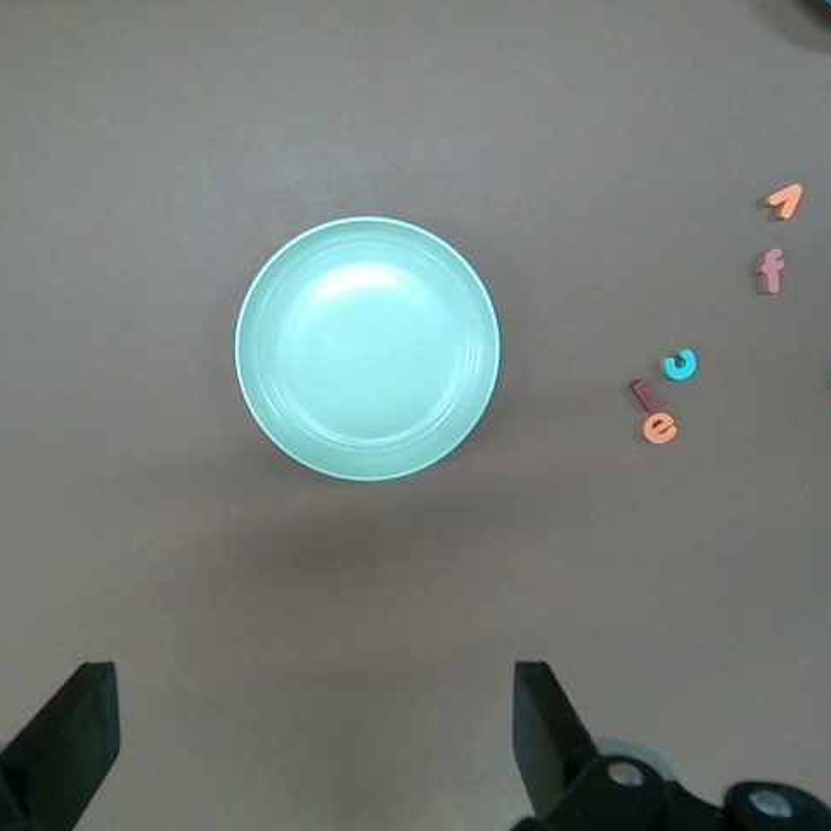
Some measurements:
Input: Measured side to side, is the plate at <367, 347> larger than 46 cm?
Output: no
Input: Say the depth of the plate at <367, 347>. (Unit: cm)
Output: 51.8 cm
